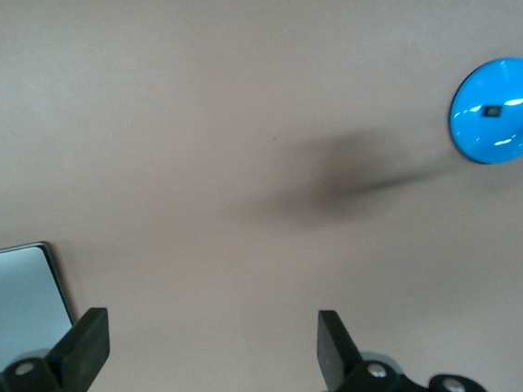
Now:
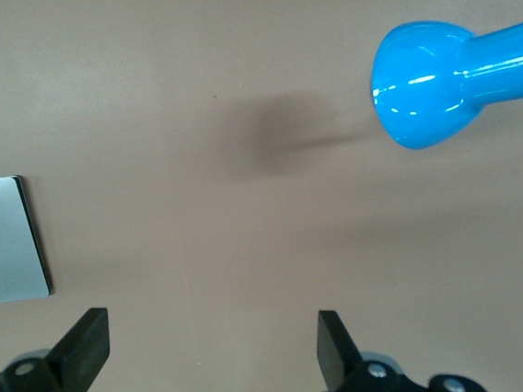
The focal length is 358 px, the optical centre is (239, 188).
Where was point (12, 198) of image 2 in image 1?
[38, 270]
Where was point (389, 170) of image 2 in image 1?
[464, 207]
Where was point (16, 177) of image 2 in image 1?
[41, 244]
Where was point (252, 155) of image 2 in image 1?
[317, 200]
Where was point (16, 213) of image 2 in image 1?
[43, 285]
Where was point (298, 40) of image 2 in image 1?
[370, 70]
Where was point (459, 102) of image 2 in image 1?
out of view
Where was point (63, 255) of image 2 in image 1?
hidden
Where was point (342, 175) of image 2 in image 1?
[414, 215]
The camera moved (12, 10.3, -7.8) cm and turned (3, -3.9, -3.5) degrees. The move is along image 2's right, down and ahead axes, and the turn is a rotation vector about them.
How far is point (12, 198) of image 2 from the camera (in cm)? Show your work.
In image 1: (38, 270)
Lens distortion: small
With the camera's turn undone = (38, 270) rotated by (-3, 3.9, 3.5) degrees = (62, 275)
Shift in y = 275 − 198 = 77 px
Pixels from centre = 275 − 188 = 87 px
Depth = (focal length × move down − pixels from centre × move ahead) ÷ shift = (358 × 10.3 − 87 × (-7.8)) ÷ 77 = (3687.4 − (-678.6)) ÷ 77 = 4366 ÷ 77 = 56.7 cm
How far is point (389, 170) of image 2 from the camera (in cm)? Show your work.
In image 1: (464, 207)
Lens distortion: small
With the camera's turn undone = (464, 207) rotated by (-3, 3.9, 3.5) degrees = (499, 242)
Shift in x = 499 − 389 = 110 px
Pixels from centre = 499 − 239 = 260 px
Depth = (focal length × move right − pixels from centre × move ahead) ÷ shift = (358 × 12 − 260 × (-7.8)) ÷ 110 = (4296 − (-2028)) ÷ 110 = 6324 ÷ 110 = 57.5 cm
